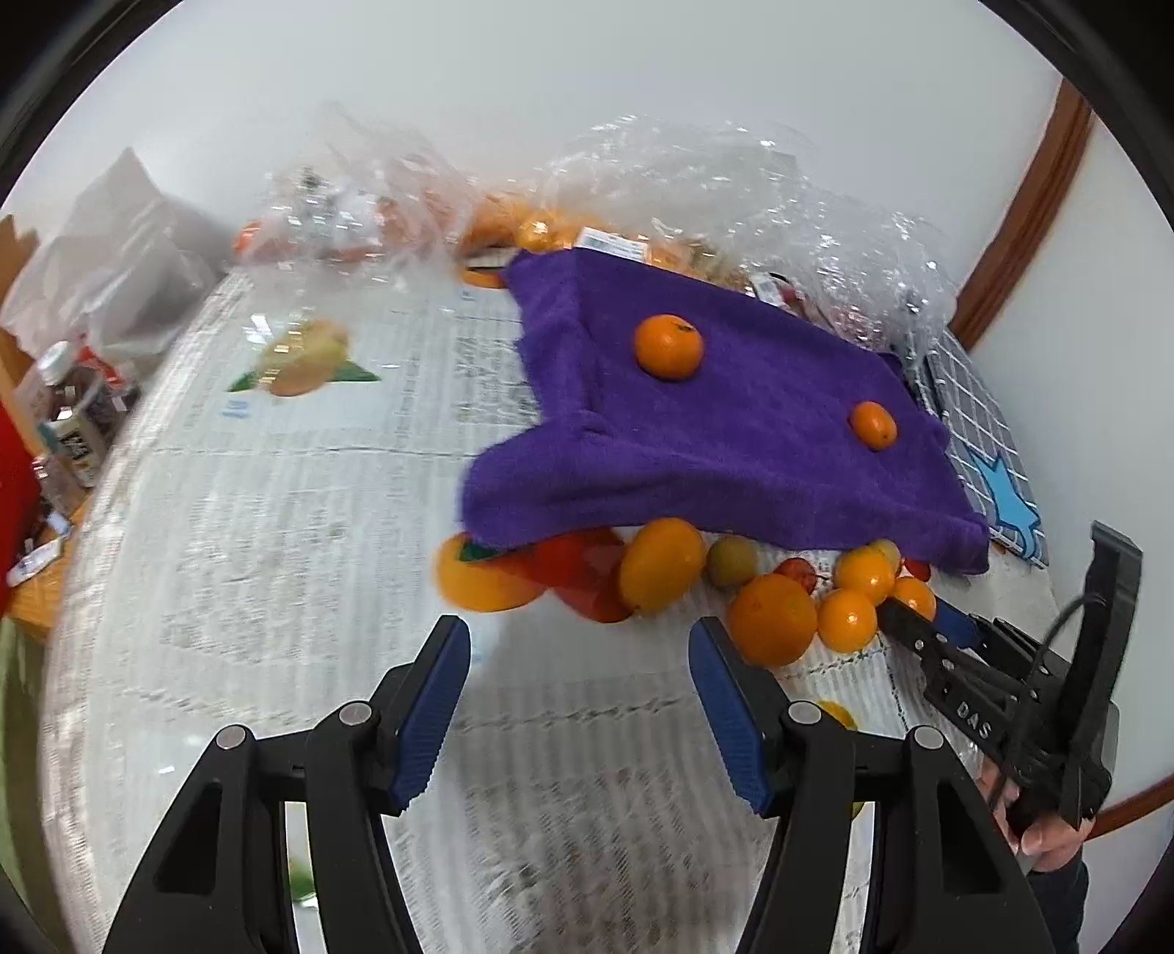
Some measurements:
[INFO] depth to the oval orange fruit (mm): 171
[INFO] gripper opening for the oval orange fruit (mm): 42
